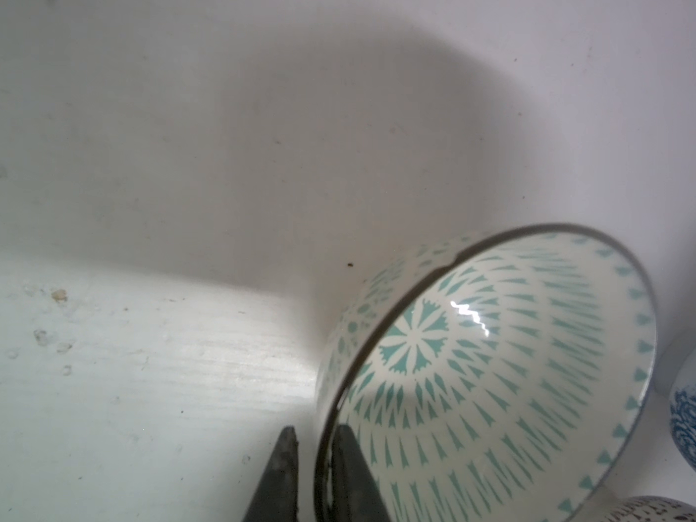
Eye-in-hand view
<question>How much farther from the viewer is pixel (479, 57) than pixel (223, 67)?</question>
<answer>1.1 inches more distance.</answer>
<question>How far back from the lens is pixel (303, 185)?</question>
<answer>The depth is 4.6 inches.</answer>
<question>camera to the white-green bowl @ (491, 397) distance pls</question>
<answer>It's 5.8 inches away.</answer>
